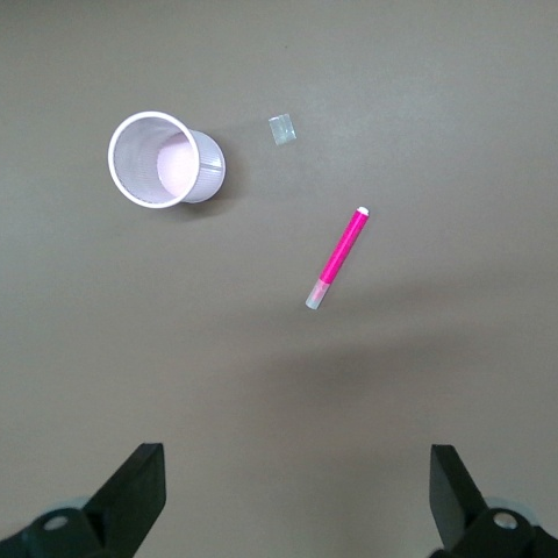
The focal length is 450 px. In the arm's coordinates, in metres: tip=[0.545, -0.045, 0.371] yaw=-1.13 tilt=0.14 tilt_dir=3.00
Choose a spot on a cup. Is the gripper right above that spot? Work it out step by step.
Cup: pixel (165, 163)
Going straight down, the gripper lands at: (344, 271)
Gap right in the image ≈ -0.191 m
Gap up in the image ≈ 0.125 m
Image right, in the arm's axes = (cos(yaw), sin(yaw)) = (cos(-1.13), sin(-1.13)) = (0.427, -0.904)
Image up, in the arm's axes = (-sin(yaw), cos(yaw)) = (0.904, 0.427)
Move = gap right × image right + gap up × image up = -0.191 × (0.427, -0.904) + 0.125 × (0.904, 0.427) = (0.031, 0.226) m
New position = tip + move = (0.545, -0.045) + (0.031, 0.226) = (0.576, 0.181) m
Length of the move = √(0.031² + 0.226²) = 0.228 m
Lined up (within 0.02 m)? 0.228 ≥ 0.02, so no
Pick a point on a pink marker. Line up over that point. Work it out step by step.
Pink marker: pixel (359, 220)
Going straight down, the gripper lands at: (344, 271)
Gap right in the image ≈ 0.019 m
Gap up in the image ≈ 0.059 m
Image right, in the arm's axes = (cos(yaw), sin(yaw)) = (cos(-1.13), sin(-1.13)) = (0.427, -0.904)
Image up, in the arm's axes = (-sin(yaw), cos(yaw)) = (0.904, 0.427)
Move = gap right × image right + gap up × image up = 0.019 × (0.427, -0.904) + 0.059 × (0.904, 0.427) = (0.061, 0.008) m
New position = tip + move = (0.545, -0.045) + (0.061, 0.008) = (0.606, -0.037) m
Length of the move = √(0.061² + 0.008²) = 0.062 m
Lined up before the move (within 0.02 m)? 0.062 ≥ 0.02, so no
